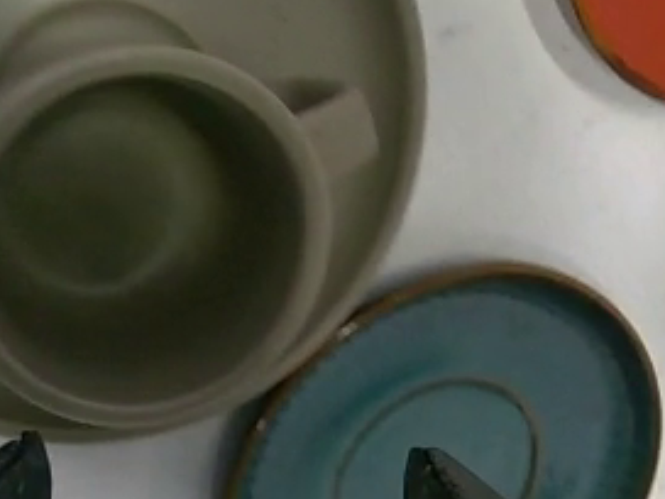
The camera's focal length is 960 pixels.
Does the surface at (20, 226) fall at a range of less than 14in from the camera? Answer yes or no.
Yes.
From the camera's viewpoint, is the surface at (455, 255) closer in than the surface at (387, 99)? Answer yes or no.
No.
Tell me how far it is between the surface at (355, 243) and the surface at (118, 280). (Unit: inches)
That's roughly 2.3in.
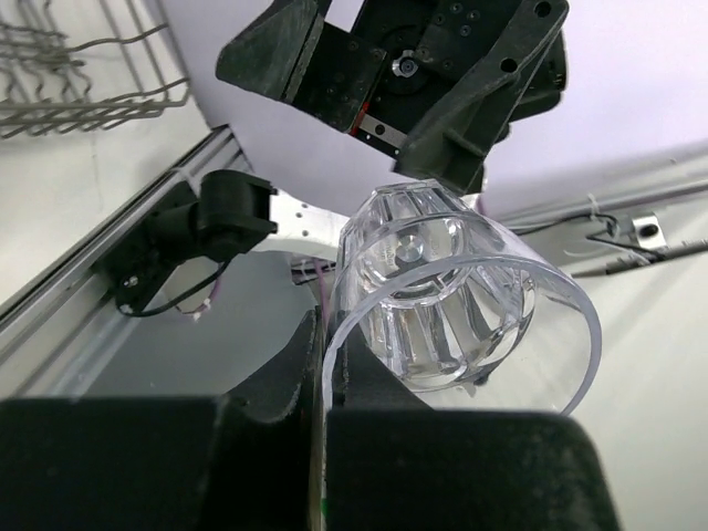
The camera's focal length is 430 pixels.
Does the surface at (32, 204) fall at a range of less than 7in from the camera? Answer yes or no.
No.
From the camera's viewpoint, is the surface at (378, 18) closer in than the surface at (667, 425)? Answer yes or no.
Yes.
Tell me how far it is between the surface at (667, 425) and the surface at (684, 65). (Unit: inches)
That's roughly 34.0in.
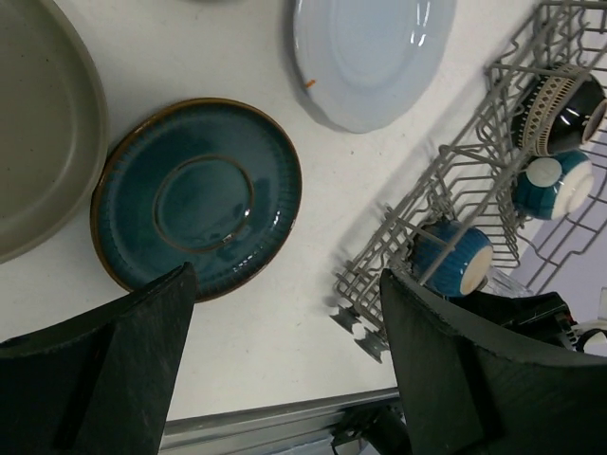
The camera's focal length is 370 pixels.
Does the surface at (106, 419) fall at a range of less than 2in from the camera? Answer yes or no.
No.
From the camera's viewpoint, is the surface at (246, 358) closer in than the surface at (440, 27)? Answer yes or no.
No.
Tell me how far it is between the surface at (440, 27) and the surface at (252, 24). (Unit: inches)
That's roughly 6.4in.
